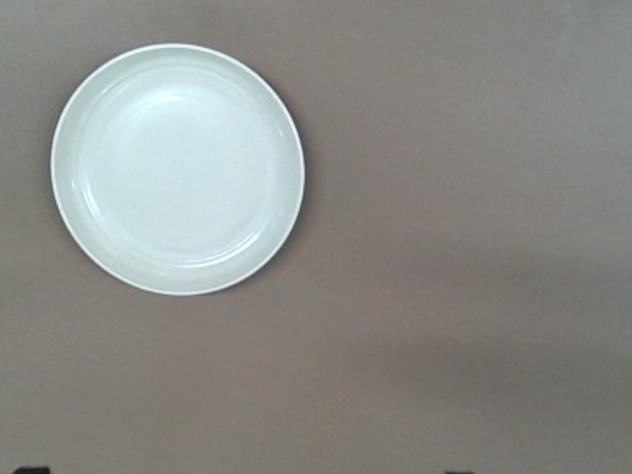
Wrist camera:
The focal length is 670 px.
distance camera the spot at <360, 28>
The depth is 525 mm.
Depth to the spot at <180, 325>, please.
Looks like 573 mm.
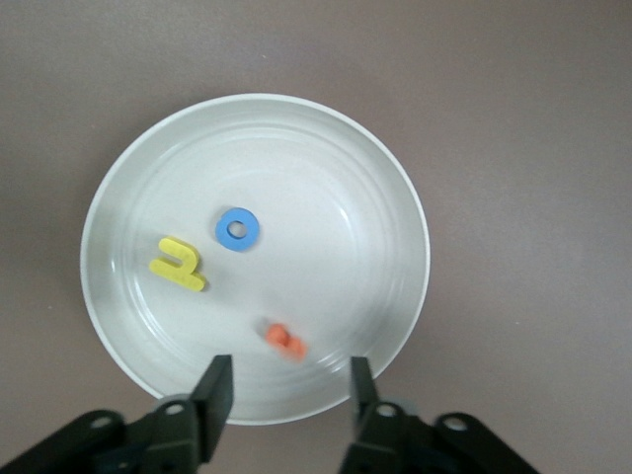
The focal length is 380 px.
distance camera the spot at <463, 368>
The depth is 284 mm.
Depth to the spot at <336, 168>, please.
Looks like 231 mm.
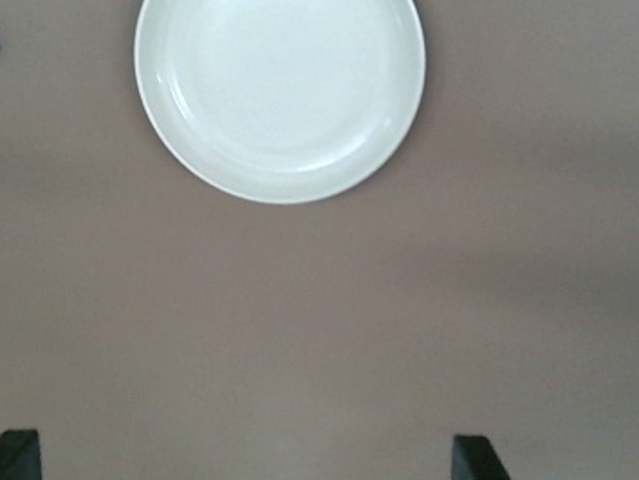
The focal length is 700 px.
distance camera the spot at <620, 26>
The depth is 466 mm.
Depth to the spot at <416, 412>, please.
Looks like 594 mm.
